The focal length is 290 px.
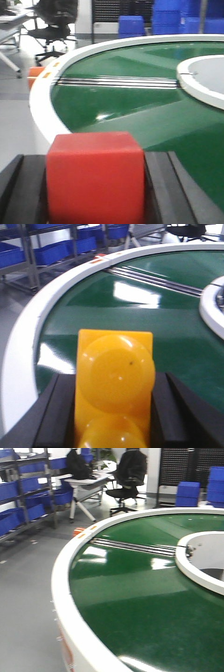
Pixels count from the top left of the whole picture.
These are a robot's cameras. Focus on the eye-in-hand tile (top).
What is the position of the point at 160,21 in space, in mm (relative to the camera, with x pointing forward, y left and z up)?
(3745, -619, 1168)

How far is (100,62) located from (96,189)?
4.494ft

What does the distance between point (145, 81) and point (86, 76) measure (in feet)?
0.838

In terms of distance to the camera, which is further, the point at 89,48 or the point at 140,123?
the point at 89,48

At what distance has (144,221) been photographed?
109 mm

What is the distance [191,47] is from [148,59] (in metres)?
0.402

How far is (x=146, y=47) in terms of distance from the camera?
1733 millimetres

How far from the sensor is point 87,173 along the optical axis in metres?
0.103

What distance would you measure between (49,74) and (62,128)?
466mm

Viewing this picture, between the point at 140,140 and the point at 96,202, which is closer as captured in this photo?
the point at 96,202

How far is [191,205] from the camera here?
92 mm

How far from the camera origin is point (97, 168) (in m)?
0.102

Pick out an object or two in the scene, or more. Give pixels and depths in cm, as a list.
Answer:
- red cube [95, 187]: 10.5 cm

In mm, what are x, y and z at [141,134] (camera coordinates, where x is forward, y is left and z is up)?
(795, -79, -60)

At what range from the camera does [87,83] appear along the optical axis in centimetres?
115.8

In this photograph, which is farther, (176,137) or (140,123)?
(140,123)

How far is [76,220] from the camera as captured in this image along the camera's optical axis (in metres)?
0.107

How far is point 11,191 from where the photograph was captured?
0.097 meters
